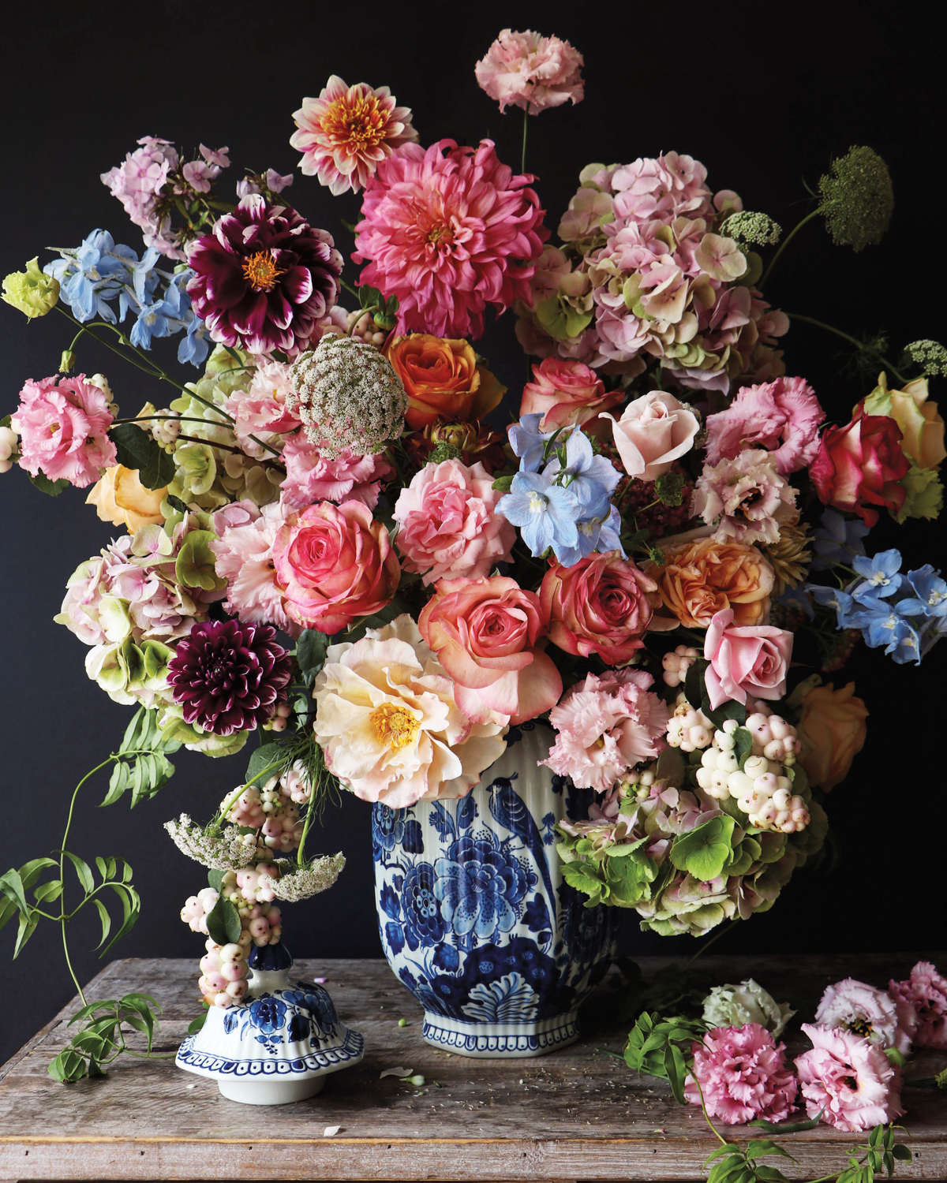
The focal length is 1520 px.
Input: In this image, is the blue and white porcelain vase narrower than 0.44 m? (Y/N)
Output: Y
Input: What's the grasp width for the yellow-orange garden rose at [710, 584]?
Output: 0.080 m
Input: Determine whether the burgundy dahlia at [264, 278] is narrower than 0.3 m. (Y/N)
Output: Y
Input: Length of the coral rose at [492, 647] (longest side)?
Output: 0.109 m
